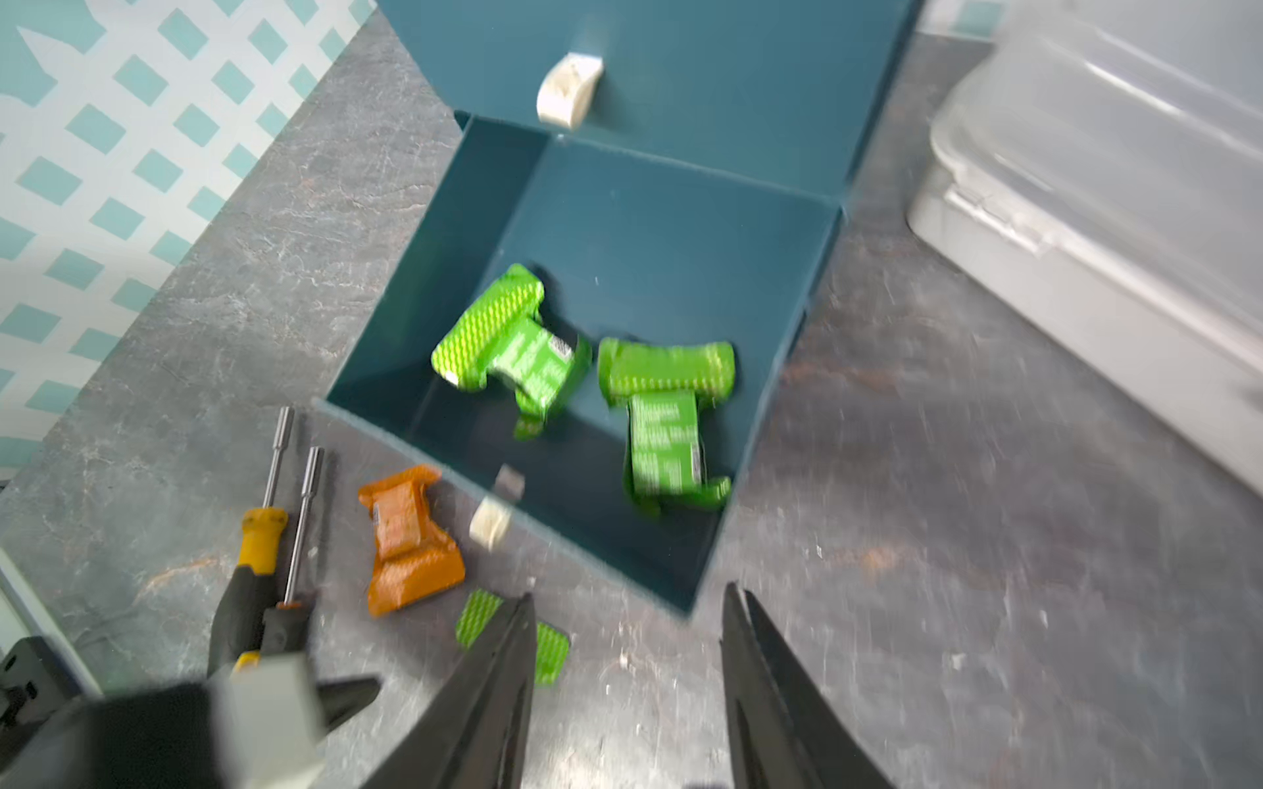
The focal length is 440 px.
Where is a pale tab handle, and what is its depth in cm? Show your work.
Position in the image: (563, 100)
Edge pixels: (544, 79), (591, 97)
Size in the image = sqrt((591 - 544)**2 + (97 - 79)**2) = 50 px
Actual size ~ 1.6 cm
Distance = focal length * actual size / size in the image = 440 * 1.6 / 50 = 14.1 cm
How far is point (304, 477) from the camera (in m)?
0.338
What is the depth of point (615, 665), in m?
0.259
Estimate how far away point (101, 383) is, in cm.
42.9
